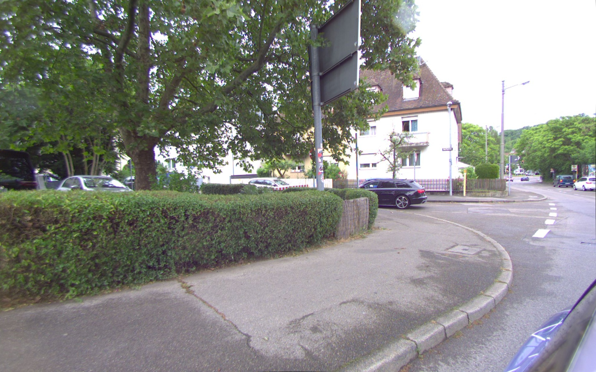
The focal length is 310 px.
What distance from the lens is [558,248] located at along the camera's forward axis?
6729 mm

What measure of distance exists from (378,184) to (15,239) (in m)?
14.6

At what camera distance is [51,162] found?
20850mm

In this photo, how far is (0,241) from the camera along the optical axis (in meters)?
2.88

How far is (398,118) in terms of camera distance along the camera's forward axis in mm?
26508

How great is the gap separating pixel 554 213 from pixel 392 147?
11.8m

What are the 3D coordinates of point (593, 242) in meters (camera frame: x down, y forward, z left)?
(1.39, 7.44, -7.22)

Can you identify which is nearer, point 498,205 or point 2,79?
point 2,79

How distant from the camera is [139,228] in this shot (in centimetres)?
378

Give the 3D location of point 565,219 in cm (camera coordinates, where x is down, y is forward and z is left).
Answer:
(128, 1123, -990)

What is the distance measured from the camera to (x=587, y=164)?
53.1 m

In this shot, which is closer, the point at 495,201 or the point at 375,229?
the point at 375,229

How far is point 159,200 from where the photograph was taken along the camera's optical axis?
3715 millimetres

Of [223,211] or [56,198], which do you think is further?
[223,211]

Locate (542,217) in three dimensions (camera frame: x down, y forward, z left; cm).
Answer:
(125, 1137, -916)

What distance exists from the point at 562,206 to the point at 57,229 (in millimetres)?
20222

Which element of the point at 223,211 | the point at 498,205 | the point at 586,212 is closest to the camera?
the point at 223,211

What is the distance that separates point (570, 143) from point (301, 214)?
246 feet

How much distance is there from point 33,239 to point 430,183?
22.5 meters

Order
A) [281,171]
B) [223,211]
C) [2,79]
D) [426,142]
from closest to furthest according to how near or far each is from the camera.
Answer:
[223,211], [2,79], [426,142], [281,171]

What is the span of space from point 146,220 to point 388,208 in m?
11.7

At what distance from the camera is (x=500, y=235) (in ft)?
27.3

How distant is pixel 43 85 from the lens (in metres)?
6.40
